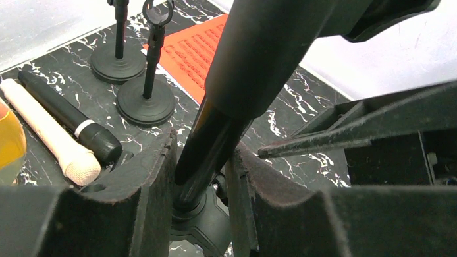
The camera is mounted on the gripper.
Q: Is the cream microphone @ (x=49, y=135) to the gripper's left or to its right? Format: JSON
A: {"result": "left"}
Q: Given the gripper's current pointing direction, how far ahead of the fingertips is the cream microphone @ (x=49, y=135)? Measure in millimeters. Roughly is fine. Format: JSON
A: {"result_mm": 154}
